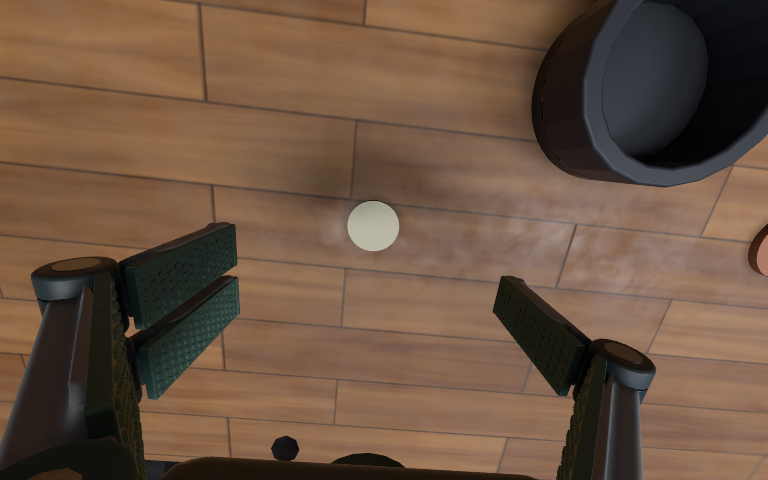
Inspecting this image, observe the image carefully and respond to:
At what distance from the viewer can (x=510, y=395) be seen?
375 mm

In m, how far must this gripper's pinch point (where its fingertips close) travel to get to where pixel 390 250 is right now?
0.14

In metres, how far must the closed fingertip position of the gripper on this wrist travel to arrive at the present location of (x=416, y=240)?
0.15

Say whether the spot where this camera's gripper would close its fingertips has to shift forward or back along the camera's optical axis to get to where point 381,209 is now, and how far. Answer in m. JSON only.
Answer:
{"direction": "forward", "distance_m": 0.117}

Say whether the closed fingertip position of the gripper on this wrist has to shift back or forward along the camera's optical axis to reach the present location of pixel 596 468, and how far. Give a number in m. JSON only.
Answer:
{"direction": "back", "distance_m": 0.110}

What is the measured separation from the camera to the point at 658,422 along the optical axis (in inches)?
15.45

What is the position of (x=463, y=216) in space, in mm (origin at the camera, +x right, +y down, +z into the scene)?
(88, -26, 302)

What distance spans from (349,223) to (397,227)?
0.171ft

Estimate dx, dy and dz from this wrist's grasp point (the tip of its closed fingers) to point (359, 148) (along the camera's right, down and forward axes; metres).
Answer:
(-0.016, -0.121, 0.107)

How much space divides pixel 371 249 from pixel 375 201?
0.05 metres

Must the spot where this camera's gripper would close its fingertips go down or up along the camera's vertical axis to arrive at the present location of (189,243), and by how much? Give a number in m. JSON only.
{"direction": "up", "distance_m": 0.025}

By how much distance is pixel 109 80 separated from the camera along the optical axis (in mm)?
260

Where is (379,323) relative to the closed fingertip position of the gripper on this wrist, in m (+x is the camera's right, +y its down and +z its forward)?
(0.003, 0.077, 0.166)

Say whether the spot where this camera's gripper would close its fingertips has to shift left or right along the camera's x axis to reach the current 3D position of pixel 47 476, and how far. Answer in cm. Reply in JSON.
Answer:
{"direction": "left", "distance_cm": 3.6}

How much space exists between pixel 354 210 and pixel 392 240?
0.05 metres

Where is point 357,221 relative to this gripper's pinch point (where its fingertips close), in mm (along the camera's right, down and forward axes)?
(-20, -47, 121)

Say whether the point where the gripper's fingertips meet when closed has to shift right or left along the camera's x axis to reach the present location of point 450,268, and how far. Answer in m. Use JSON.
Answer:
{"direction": "right", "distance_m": 0.087}

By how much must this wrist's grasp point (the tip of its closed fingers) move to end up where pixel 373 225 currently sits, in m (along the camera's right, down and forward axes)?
(-0.003, -0.043, 0.122)

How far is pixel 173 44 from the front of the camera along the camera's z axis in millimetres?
252

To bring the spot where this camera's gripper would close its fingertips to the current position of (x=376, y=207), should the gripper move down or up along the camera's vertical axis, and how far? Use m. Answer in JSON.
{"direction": "up", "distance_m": 0.061}
